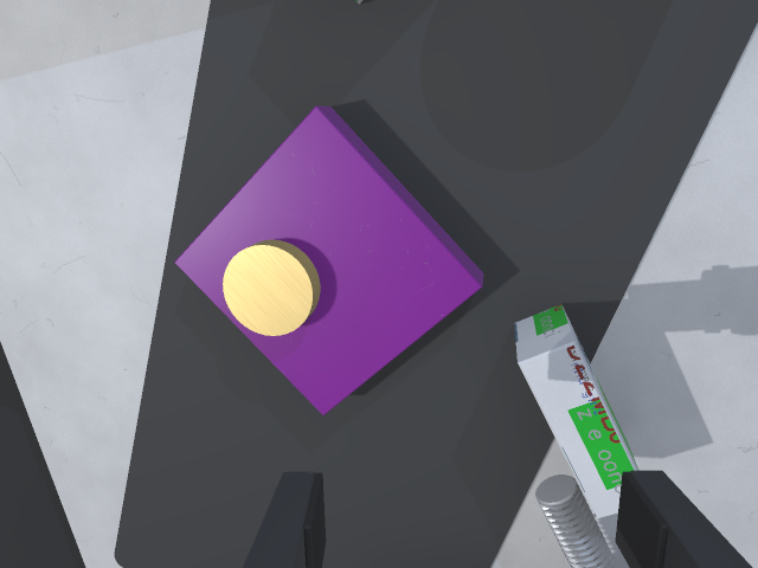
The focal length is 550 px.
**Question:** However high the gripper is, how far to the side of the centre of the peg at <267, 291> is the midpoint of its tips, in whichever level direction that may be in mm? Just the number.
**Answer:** 93

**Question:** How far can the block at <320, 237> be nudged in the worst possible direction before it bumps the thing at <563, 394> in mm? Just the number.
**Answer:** 26

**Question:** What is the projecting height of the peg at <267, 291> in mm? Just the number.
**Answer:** 11

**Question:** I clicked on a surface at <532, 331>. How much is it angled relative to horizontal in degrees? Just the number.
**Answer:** 90

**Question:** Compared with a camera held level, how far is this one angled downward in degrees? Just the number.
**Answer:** 70

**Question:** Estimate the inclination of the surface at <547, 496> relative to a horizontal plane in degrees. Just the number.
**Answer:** 89

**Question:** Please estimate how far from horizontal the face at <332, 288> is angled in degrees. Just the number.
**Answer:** 0

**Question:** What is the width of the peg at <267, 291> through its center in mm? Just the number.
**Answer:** 41

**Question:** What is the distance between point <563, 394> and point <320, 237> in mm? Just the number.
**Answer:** 116

